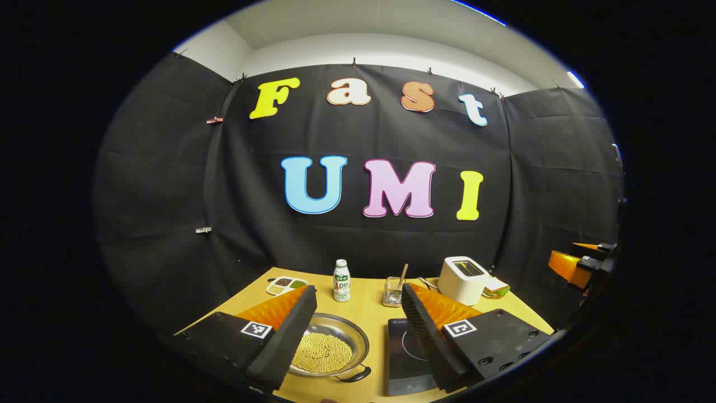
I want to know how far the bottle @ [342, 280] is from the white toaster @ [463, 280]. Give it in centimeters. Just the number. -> 41.9
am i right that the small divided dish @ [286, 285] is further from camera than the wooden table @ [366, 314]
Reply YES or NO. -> YES
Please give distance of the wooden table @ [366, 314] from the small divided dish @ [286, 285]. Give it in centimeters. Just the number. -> 37.0
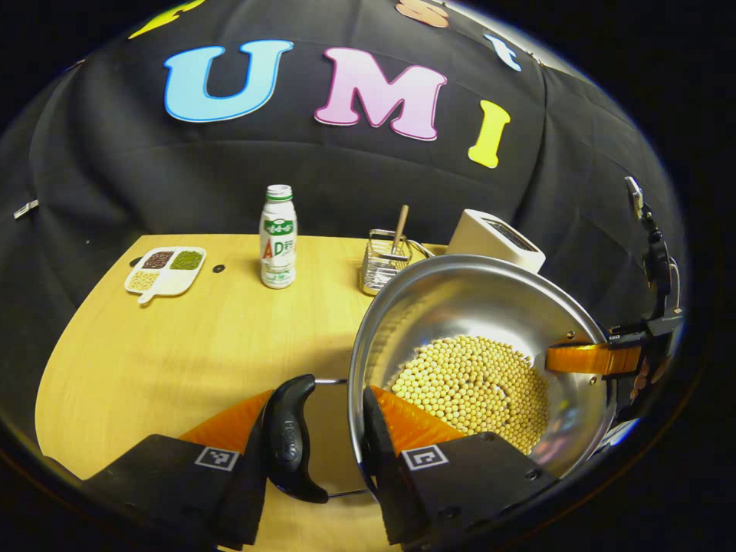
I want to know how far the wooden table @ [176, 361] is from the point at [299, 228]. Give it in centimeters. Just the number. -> 53.3
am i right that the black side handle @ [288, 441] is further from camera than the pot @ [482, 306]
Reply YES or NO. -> NO
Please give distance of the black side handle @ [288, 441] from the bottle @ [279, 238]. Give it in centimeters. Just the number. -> 33.8
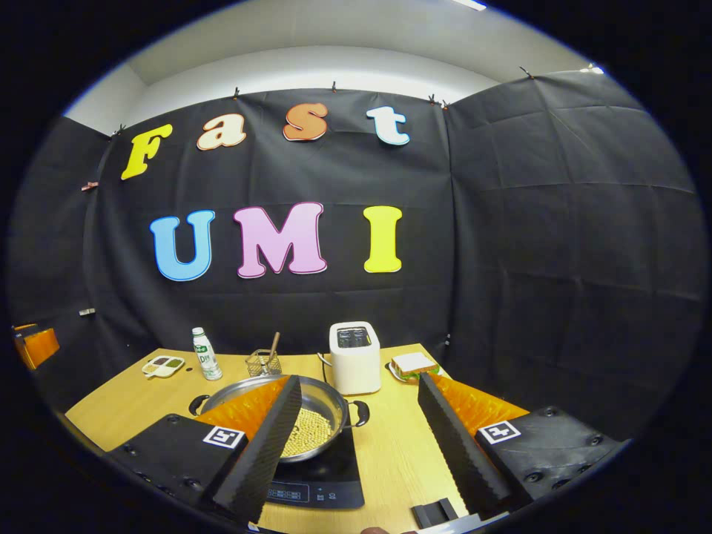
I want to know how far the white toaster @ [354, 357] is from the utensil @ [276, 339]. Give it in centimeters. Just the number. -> 29.5
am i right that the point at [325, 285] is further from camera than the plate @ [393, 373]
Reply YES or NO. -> YES
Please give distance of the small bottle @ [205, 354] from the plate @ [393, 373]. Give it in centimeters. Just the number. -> 58.6
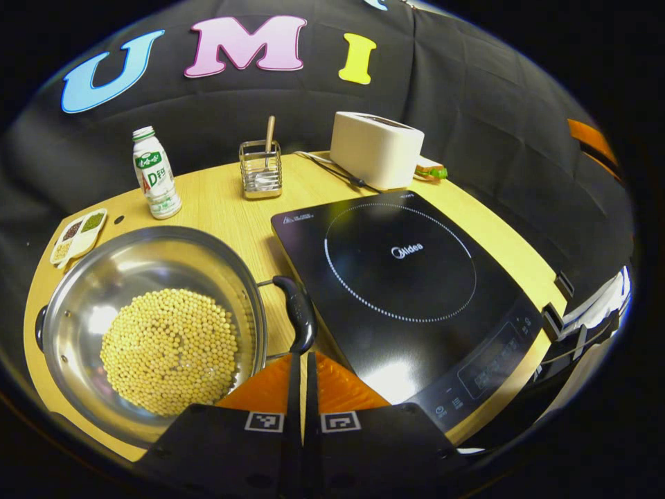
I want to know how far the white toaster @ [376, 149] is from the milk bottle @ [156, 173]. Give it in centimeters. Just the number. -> 40.0
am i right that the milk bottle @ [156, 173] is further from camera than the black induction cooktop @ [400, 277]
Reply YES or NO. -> YES
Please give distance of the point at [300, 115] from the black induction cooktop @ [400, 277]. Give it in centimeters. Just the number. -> 68.6
